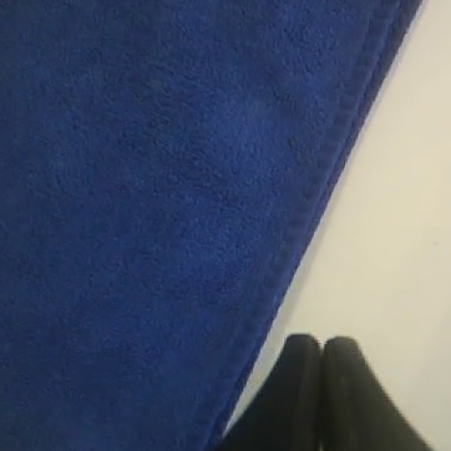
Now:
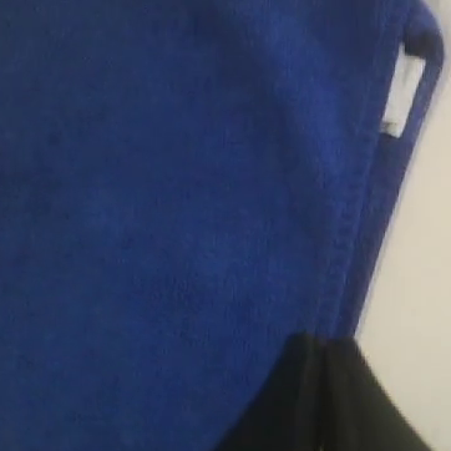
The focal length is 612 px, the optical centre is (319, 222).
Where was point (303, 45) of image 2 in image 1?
out of view
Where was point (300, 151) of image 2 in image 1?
out of view
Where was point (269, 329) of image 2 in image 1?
out of view
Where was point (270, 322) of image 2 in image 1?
out of view
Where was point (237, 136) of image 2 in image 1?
out of view
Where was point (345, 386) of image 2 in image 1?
on the gripper
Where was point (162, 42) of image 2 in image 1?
out of view
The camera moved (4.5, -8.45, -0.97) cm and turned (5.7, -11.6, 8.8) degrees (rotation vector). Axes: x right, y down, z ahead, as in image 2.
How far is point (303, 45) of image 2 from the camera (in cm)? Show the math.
In image 1: out of view, so can't triangulate
Depth by eye: about 19.5 cm
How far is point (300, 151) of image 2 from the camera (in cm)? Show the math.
In image 1: out of view, so can't triangulate
Depth by eye: about 19.0 cm
